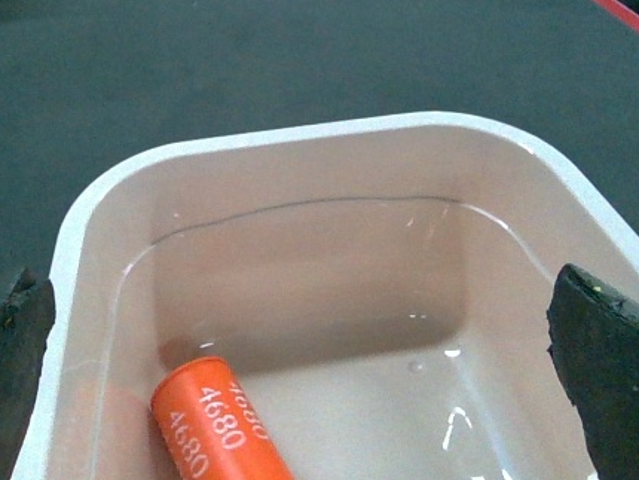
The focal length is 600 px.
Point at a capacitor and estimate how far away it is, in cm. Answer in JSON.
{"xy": [223, 436], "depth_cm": 28.3}
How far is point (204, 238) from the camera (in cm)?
32.4
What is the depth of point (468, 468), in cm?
30.3
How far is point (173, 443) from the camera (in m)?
0.293
